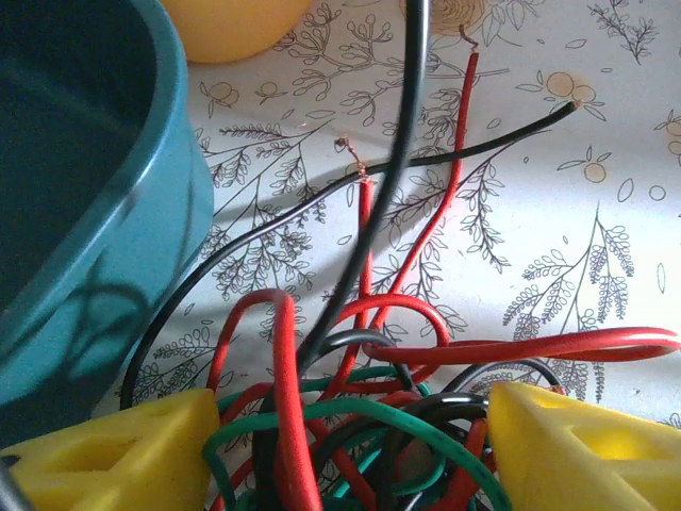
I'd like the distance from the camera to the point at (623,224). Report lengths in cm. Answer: Seen from the camera, the point at (623,224) lies at a depth of 14.7 cm.
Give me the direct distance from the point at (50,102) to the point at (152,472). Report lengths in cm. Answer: The point at (50,102) and the point at (152,472) are 16.6 cm apart.
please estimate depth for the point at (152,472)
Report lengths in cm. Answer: The point at (152,472) has a depth from the camera of 6.5 cm.
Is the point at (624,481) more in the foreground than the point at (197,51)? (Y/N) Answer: Y
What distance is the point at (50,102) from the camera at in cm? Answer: The image puts the point at (50,102) at a depth of 16.6 cm.
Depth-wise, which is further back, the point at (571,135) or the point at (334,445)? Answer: Between the point at (334,445) and the point at (571,135), the one that lies farther from the camera is the point at (571,135).
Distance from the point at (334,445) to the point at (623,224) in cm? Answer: The Euclidean distance from the point at (623,224) to the point at (334,445) measures 12.7 cm.
